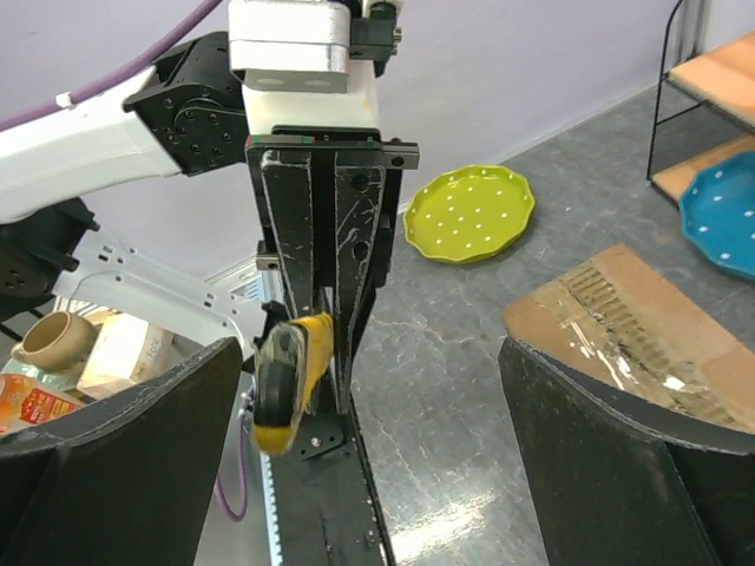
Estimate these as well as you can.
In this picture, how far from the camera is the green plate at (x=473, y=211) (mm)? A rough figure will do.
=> 702 mm
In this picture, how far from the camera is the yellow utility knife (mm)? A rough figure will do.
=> 117 mm
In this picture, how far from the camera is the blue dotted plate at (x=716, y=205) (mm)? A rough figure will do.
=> 537 mm
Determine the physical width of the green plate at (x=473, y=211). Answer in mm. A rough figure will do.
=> 193 mm
